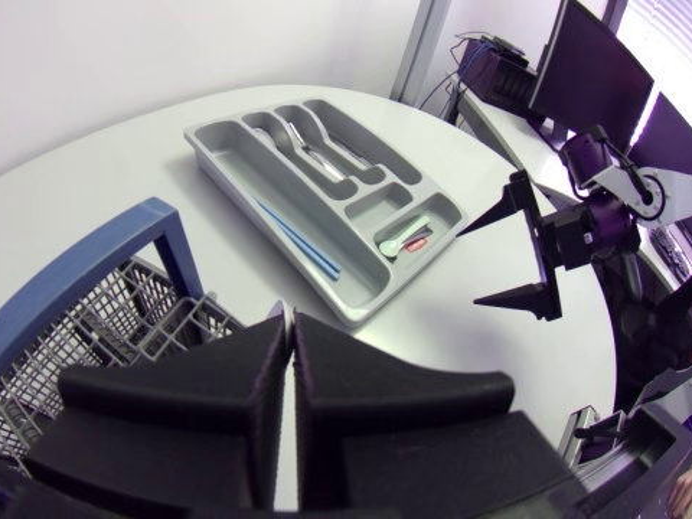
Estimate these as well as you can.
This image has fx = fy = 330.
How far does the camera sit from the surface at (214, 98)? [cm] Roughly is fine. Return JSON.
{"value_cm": 59}
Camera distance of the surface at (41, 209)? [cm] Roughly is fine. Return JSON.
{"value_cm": 31}
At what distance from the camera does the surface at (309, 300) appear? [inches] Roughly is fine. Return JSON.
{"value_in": 14}
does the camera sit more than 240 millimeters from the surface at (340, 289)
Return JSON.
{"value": true}
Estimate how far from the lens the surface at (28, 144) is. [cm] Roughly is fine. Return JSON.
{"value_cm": 34}
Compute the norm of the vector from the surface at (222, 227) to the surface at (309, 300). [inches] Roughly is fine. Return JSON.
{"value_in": 6}
